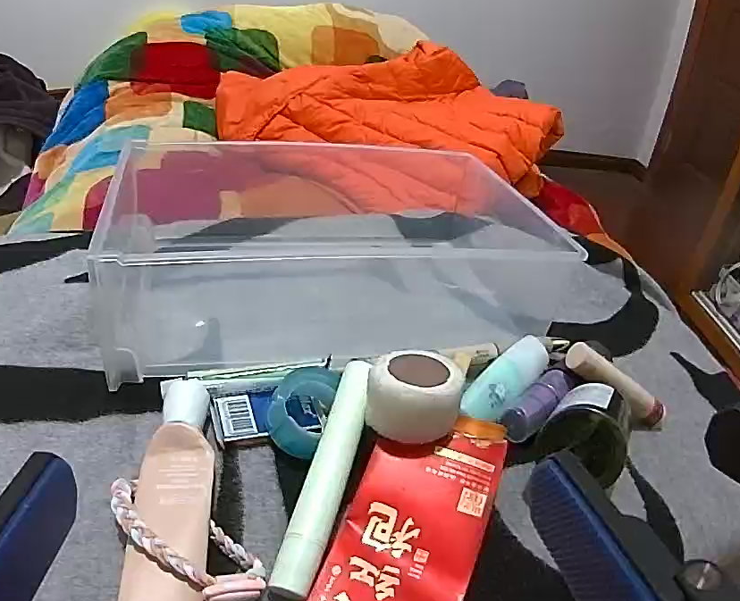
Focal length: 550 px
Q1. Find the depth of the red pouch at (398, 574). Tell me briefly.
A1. The depth is 0.186 m.

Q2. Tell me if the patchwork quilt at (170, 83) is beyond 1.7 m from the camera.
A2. No.

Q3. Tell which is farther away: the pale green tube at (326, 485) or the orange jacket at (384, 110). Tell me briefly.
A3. I'd go with the orange jacket.

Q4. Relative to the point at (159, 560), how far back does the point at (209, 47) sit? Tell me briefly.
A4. It's 0.716 m farther away.

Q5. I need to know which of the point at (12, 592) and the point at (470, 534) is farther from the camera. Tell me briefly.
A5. The point at (470, 534) is deeper.

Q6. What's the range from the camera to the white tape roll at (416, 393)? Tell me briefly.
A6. Its depth is about 0.209 m.

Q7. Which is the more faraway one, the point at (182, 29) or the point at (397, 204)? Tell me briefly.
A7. Probably the point at (182, 29).

